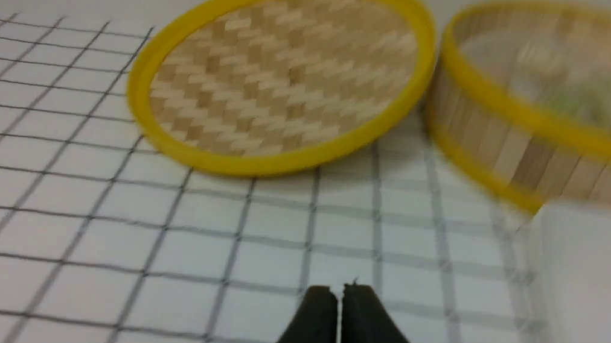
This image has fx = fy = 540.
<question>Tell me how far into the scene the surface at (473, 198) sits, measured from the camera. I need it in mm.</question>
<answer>428 millimeters.</answer>
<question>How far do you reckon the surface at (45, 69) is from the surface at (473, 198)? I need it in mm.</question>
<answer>389 millimeters.</answer>
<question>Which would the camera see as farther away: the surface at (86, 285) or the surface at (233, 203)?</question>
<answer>The surface at (233, 203).</answer>
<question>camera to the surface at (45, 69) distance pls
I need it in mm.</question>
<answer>502 millimeters.</answer>
